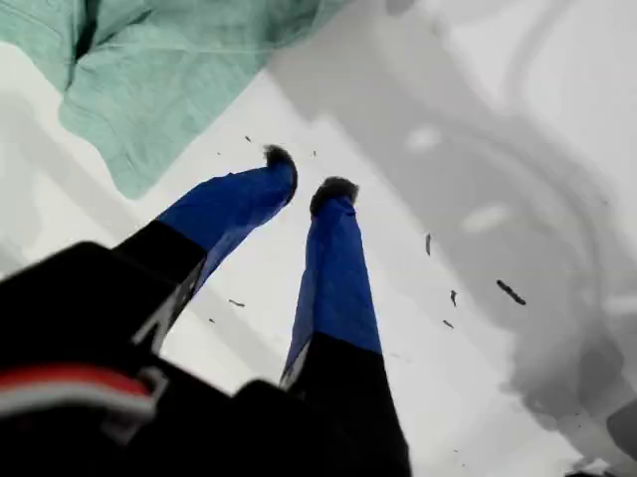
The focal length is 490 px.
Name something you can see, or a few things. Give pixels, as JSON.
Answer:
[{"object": "shirt", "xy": [150, 70]}]

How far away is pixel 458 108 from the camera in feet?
0.55

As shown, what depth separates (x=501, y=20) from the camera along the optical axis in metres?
0.15

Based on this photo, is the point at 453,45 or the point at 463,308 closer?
the point at 453,45

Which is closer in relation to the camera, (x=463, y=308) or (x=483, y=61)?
(x=483, y=61)

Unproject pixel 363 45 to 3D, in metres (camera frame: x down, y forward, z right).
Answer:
(-0.067, 0.170, 0.017)

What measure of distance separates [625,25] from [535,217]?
6.7cm

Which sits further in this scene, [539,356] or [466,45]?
[539,356]

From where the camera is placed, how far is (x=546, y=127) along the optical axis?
159mm

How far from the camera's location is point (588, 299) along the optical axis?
0.618 ft

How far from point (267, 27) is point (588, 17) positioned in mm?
106

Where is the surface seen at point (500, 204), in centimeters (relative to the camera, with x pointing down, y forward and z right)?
(-1.3, 18.1, 6.8)

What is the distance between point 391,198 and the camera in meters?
0.20

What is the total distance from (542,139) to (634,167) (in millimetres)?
28

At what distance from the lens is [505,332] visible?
215mm

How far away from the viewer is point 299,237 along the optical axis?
236 mm

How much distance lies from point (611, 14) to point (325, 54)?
0.292 ft

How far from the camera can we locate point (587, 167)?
0.525ft
